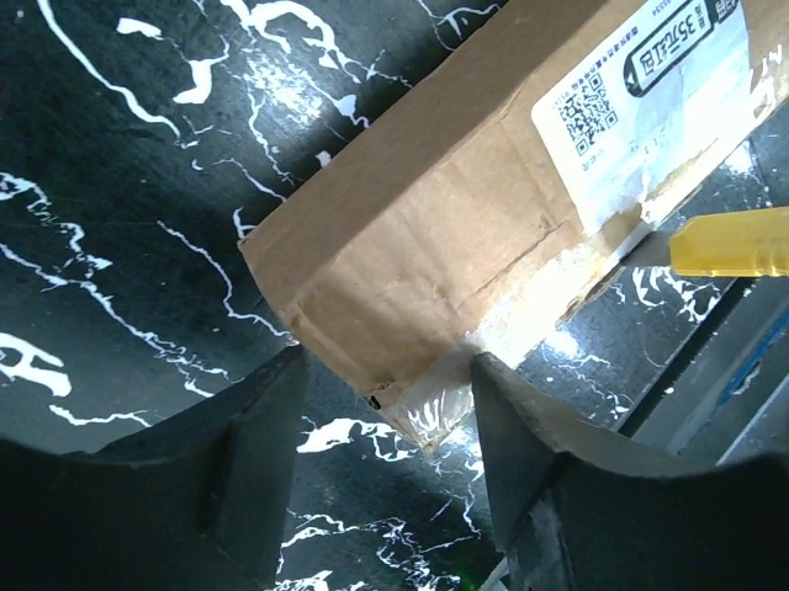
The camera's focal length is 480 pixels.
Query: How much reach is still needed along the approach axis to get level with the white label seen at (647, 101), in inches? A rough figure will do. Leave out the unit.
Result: 2
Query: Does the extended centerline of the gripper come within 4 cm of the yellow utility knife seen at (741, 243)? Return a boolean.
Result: false
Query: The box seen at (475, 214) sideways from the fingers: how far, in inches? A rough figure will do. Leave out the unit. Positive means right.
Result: +1
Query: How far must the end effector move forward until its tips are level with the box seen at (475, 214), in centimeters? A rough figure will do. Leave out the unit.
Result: 2
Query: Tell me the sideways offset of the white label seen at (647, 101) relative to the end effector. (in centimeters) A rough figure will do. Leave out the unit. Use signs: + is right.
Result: +7
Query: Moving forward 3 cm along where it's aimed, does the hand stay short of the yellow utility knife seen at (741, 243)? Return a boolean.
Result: false
